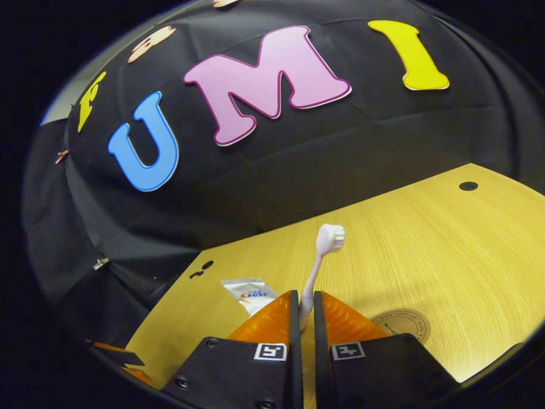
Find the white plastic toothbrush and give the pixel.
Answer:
(325,240)

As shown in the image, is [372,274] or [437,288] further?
[372,274]

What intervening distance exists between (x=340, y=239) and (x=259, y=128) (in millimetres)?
396

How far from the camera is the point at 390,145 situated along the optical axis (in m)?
0.397

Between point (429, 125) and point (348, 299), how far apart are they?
20.15 inches

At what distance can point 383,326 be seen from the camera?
155 millimetres

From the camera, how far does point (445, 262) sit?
0.574 ft

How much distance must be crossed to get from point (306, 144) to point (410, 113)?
0.295 m

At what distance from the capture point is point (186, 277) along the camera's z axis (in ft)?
1.965

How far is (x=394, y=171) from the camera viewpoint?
43.2cm

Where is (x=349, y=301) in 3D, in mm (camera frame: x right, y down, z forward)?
(106, 157, 223)

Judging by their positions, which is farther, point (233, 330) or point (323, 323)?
point (233, 330)

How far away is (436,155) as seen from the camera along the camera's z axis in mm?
372

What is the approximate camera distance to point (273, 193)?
1.724ft

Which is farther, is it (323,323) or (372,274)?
(372,274)

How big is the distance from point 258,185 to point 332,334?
1.525 feet

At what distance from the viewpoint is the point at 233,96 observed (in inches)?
15.08

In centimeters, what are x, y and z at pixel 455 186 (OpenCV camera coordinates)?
(43.1, -5.6, 29.4)
